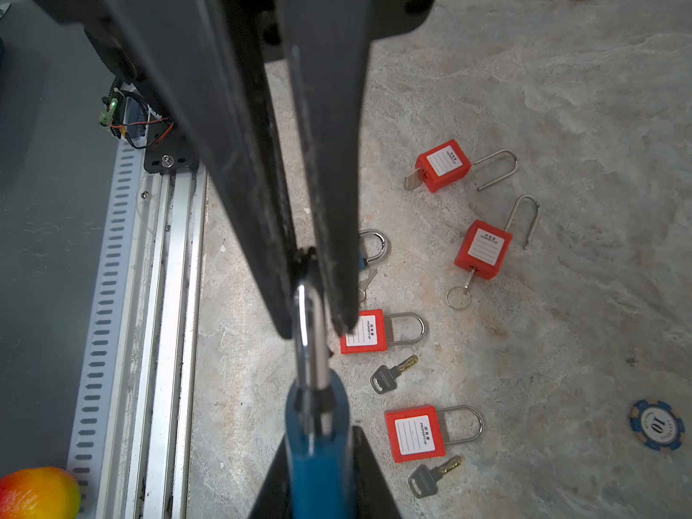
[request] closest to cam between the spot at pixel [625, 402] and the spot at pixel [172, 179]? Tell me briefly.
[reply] That's the spot at pixel [625, 402].
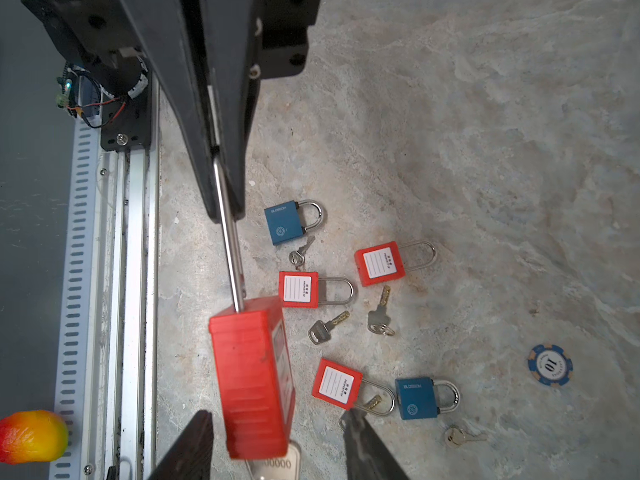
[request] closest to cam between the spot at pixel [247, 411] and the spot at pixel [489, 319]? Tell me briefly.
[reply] That's the spot at pixel [247, 411].
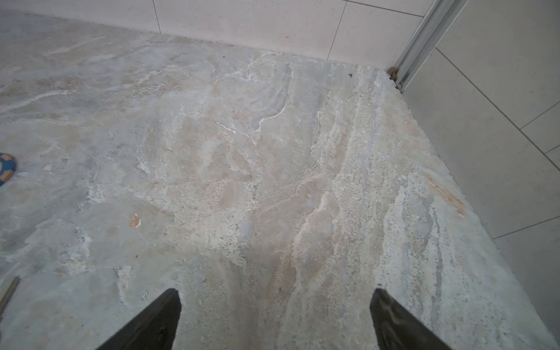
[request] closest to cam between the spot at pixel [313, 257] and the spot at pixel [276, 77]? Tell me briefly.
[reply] That's the spot at pixel [313, 257].
